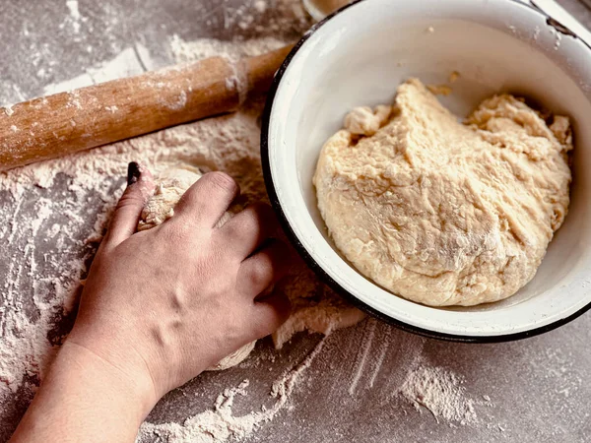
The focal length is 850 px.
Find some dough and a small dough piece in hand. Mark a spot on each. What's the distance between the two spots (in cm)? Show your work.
Dough: at (445, 197), depth ≈ 54.8 cm
Small dough piece in hand: at (165, 211), depth ≈ 56.0 cm
Gap in the image plane ≈ 18.2 cm
Depth gap = 56.0 − 54.8 = 1.2 cm
Total distance = √(gap in the image plane² + depth gap²) = √(18.2² + 1.2²) = 18.2 cm
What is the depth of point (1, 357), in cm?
55.3
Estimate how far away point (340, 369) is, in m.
0.58
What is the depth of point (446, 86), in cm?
64.7
